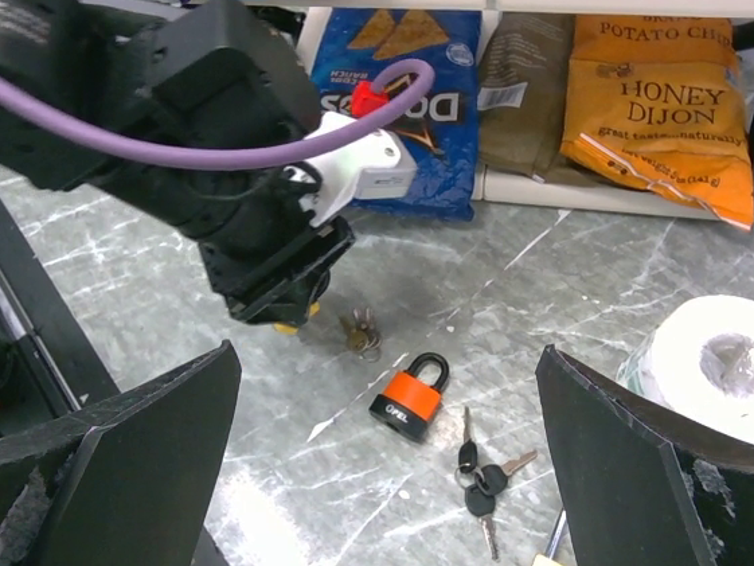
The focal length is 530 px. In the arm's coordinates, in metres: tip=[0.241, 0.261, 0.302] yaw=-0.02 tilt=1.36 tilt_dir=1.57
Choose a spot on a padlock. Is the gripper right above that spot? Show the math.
Padlock: at (405, 408)
Spot straight below the gripper: (444, 492)
Error right in the image ~ -0.028 m
Error up in the image ~ 0.059 m
Image right, in the arm's axes = (cos(yaw), sin(yaw)) = (cos(-0.02), sin(-0.02)) = (1.000, -0.020)
Image up, in the arm's axes = (-sin(yaw), cos(yaw)) = (0.020, 1.000)
Move = error right * image right + error up * image up = -0.028 * (1.000, -0.020) + 0.059 * (0.020, 1.000) = (-0.027, 0.060) m
Target = tip + move = (0.241, 0.261) + (-0.027, 0.060) = (0.214, 0.321) m
Length of the move = sqrt((-0.027)**2 + 0.060**2) = 0.066 m
Lined up (within 0.02 m)? 0.066 >= 0.02, so no
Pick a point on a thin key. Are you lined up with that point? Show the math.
Thin key: at (480, 504)
Spot straight below the gripper: (444, 492)
Error right in the image ~ 0.026 m
Error up in the image ~ -0.010 m
Image right, in the arm's axes = (cos(yaw), sin(yaw)) = (cos(-0.02), sin(-0.02)) = (1.000, -0.020)
Image up, in the arm's axes = (-sin(yaw), cos(yaw)) = (0.020, 1.000)
Move = error right * image right + error up * image up = 0.026 * (1.000, -0.020) + (-0.010) * (0.020, 1.000) = (0.026, -0.011) m
Target = tip + move = (0.241, 0.261) + (0.026, -0.011) = (0.267, 0.250) m
Length of the move = sqrt(0.026**2 + (-0.011)**2) = 0.028 m
Lined up (within 0.02 m)? 0.028 >= 0.02, so no
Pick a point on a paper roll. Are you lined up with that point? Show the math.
Paper roll: at (725, 363)
Spot straight below the gripper: (444, 492)
Error right in the image ~ 0.188 m
Error up in the image ~ 0.064 m
Image right, in the arm's axes = (cos(yaw), sin(yaw)) = (cos(-0.02), sin(-0.02)) = (1.000, -0.020)
Image up, in the arm's axes = (-sin(yaw), cos(yaw)) = (0.020, 1.000)
Move = error right * image right + error up * image up = 0.188 * (1.000, -0.020) + 0.064 * (0.020, 1.000) = (0.189, 0.060) m
Target = tip + move = (0.241, 0.261) + (0.189, 0.060) = (0.430, 0.321) m
Length of the move = sqrt(0.189**2 + 0.060**2) = 0.198 m
Lined up (within 0.02 m)? 0.198 >= 0.02, so no
